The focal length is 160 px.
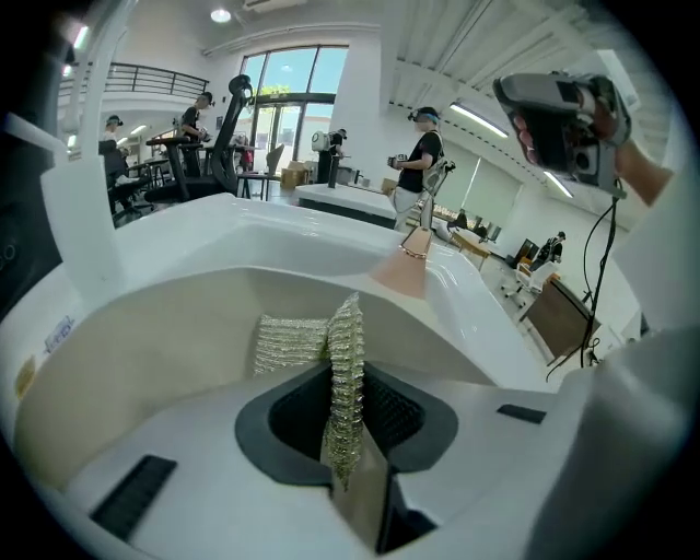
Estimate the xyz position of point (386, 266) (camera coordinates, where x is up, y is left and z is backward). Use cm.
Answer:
(1.2, -3.5, -14.2)

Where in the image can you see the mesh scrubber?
(341, 360)

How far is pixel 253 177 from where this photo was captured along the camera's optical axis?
59.34 inches

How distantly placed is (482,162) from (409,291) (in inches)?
220.68

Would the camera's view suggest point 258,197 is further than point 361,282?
Yes

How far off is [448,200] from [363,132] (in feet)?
9.318

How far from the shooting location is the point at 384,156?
337.8 centimetres

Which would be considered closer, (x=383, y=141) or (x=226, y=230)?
(x=226, y=230)

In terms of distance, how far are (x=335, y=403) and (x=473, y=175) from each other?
18.191 feet

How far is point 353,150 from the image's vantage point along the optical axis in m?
3.369

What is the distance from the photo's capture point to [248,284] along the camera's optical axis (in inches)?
4.71

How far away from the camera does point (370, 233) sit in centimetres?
23.3

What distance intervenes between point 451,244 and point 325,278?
405.2 centimetres

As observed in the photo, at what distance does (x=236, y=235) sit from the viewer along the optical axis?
0.199 metres

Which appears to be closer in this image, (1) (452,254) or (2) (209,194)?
(1) (452,254)

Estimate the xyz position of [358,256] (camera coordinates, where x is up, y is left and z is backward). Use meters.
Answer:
(0.031, -0.015, -0.212)

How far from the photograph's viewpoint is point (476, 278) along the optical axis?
189 mm

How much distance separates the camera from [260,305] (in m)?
0.125
